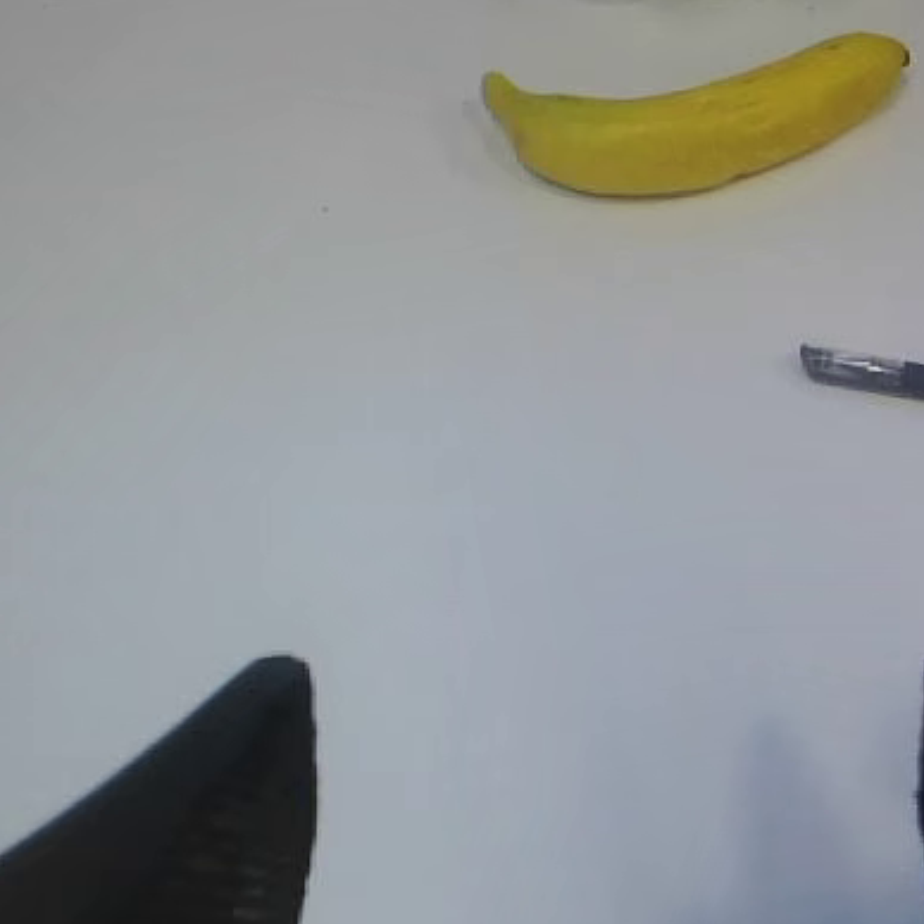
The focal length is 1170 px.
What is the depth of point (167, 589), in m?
0.391
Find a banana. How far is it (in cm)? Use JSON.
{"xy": [708, 134], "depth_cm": 48.6}
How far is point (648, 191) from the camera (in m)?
0.499
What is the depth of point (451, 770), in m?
0.351
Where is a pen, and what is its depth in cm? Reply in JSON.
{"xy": [846, 370], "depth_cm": 44.2}
